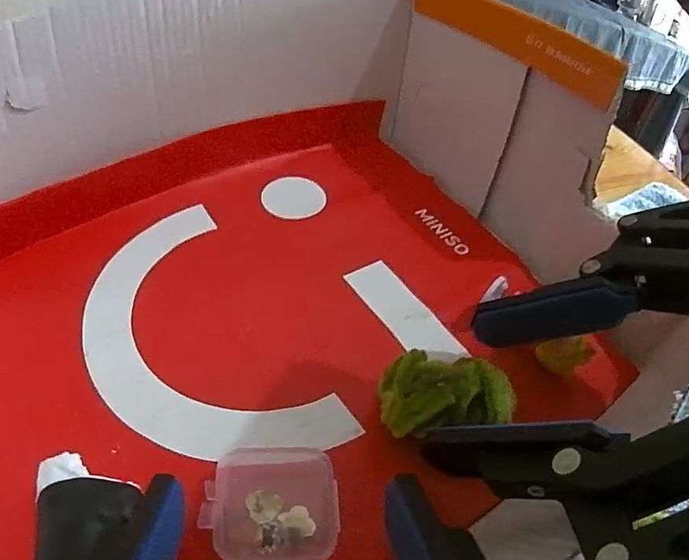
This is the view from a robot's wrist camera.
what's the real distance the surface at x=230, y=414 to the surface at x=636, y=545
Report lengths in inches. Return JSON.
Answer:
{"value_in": 5.0}
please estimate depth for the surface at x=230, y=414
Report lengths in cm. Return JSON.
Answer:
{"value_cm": 15.3}
